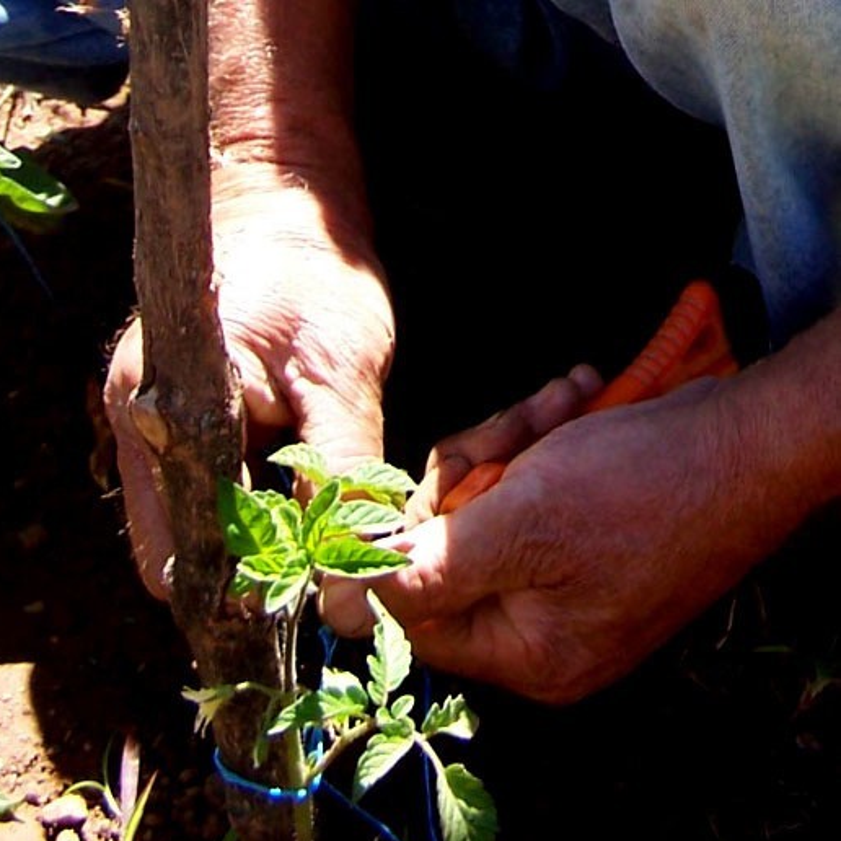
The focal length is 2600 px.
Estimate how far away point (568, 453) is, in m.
1.00
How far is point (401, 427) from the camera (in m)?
1.22
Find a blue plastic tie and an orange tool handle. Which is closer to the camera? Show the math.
Blue plastic tie: pixel (264, 789), depth ≈ 94.5 cm
Orange tool handle: pixel (647, 370), depth ≈ 106.3 cm
Depths: 94.5 < 106.3
Closer: blue plastic tie
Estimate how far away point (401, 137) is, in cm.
129.7
